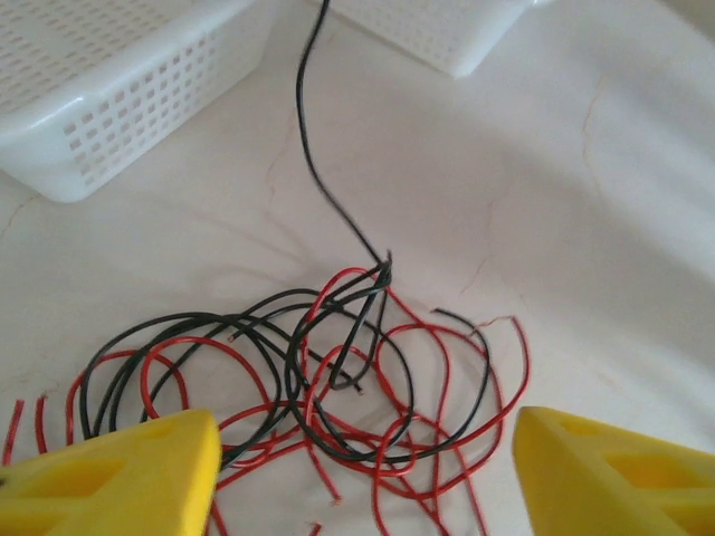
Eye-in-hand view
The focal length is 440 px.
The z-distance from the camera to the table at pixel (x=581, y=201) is 35.5 cm.
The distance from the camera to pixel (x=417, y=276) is 29.8 cm.
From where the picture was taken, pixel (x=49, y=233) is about 27.0 cm away.
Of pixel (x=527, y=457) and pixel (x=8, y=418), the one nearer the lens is pixel (x=527, y=457).
